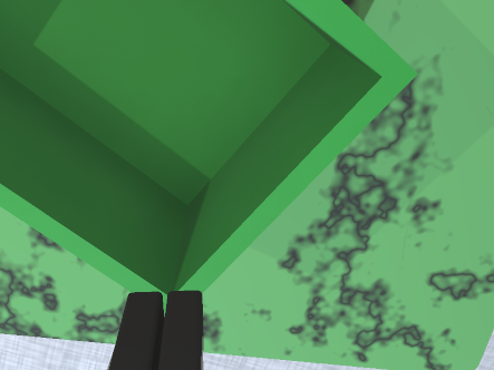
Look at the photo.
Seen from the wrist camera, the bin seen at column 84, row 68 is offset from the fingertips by 0.051 meters to the left.
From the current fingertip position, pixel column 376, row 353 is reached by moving 0.115 meters to the right, 0.155 meters down and 0.160 meters forward.
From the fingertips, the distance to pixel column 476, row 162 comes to 0.219 meters.
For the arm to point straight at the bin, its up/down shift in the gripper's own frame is 0.024 meters up.
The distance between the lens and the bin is 0.236 meters.
